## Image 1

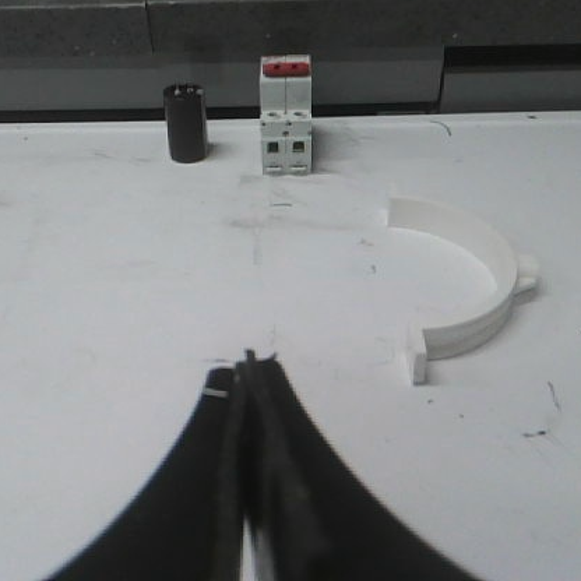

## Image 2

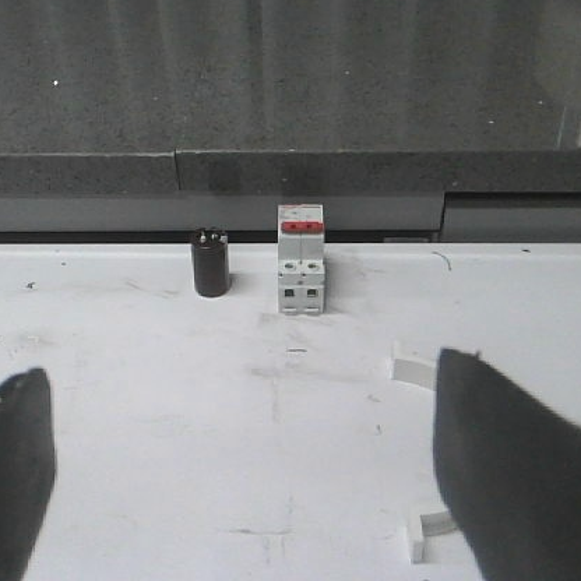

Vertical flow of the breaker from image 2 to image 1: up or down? up
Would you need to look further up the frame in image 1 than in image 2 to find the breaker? yes
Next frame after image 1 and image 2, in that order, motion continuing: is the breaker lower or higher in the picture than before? lower
